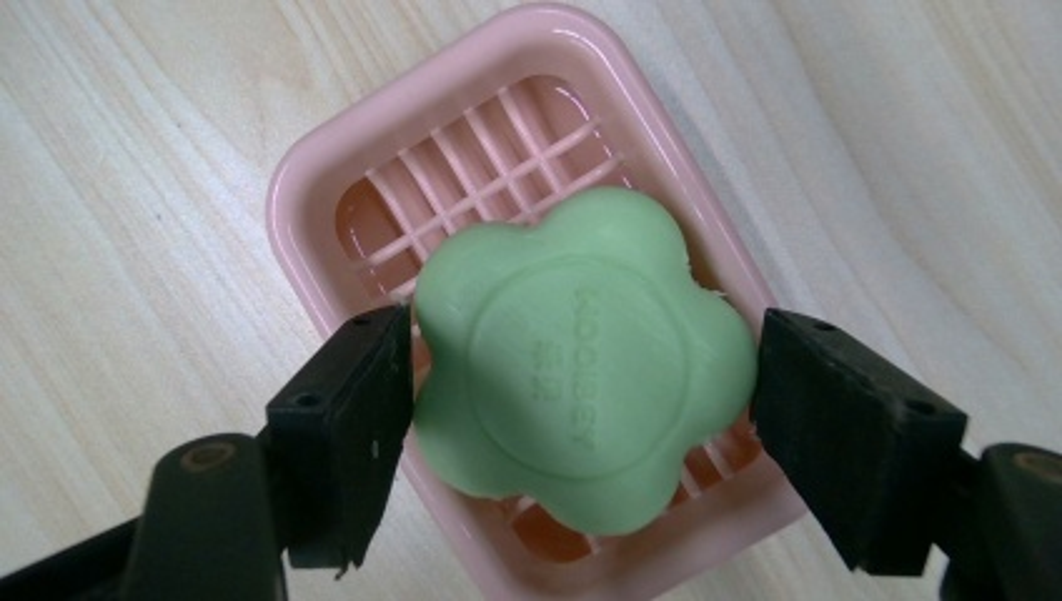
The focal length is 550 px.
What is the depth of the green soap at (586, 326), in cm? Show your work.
Actual size ≈ 6.2 cm
Edges: (586, 191), (586, 532)
Size in the image = 532 − 191 = 341 px
Distance from the camera = focal length × actual size ÷ size in the image = 550 × 6.2 ÷ 341 = 10.0 cm
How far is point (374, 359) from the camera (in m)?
0.08
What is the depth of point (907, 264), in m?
0.14
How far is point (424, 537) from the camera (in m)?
0.15
